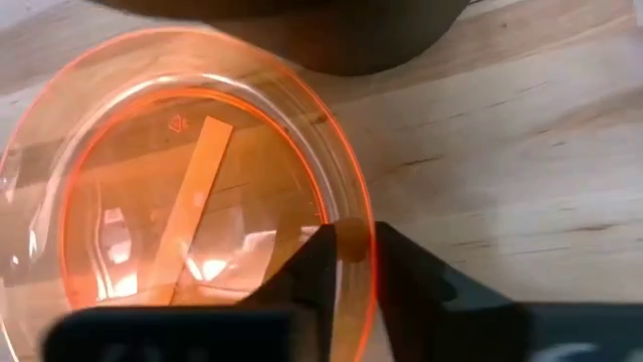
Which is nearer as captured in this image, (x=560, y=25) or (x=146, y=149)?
(x=560, y=25)

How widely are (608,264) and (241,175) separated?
12.1cm

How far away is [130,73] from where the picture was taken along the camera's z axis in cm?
13.3

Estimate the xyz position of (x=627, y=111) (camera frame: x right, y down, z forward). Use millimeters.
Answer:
(87, -20, 93)

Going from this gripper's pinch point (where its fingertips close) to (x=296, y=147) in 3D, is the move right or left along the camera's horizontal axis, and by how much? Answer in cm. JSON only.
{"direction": "left", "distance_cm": 2.2}

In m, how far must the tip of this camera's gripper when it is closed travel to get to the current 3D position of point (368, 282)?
0.02

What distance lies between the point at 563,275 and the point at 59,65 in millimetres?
209

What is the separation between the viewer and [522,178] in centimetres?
10.0

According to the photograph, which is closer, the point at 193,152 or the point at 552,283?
the point at 552,283

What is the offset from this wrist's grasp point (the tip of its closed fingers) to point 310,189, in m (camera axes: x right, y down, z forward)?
(-0.017, -0.016, 0.007)

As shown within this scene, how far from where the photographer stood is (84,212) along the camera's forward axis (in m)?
0.14

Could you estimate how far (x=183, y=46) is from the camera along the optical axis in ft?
0.42

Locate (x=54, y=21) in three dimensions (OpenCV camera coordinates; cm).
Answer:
(-12.0, -7.0, 14.2)

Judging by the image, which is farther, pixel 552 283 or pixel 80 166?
pixel 80 166

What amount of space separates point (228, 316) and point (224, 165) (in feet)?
0.32

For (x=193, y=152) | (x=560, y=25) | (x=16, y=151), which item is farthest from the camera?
(x=16, y=151)

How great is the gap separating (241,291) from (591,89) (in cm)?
13.3

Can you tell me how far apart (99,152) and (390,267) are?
0.13 metres

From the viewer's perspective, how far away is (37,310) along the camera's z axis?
14.4 centimetres

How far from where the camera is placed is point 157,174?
130 millimetres

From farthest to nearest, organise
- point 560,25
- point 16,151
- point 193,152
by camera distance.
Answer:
1. point 16,151
2. point 193,152
3. point 560,25

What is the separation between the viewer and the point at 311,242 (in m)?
0.09

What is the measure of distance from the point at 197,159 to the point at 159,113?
26 millimetres

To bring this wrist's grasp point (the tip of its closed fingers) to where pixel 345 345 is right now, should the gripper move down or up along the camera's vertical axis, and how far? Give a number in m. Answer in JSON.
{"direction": "down", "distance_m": 0.039}

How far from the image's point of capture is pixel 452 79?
4.12 inches

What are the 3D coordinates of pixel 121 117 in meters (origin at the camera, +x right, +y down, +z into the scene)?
(-0.087, -0.027, 0.135)

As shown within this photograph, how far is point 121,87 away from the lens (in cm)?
13.4
